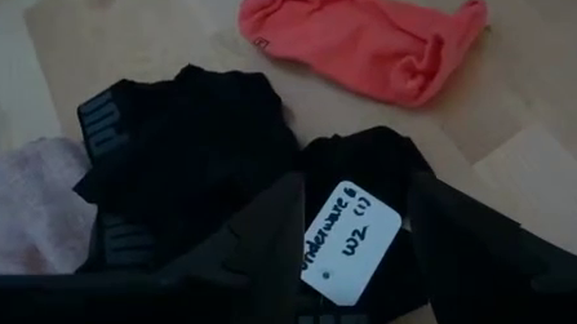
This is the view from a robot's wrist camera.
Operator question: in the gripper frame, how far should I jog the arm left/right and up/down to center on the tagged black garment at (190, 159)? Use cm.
Shift 8.0cm to the left and 4.6cm down.
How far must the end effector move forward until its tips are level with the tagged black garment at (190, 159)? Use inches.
About 4.3in along the axis.
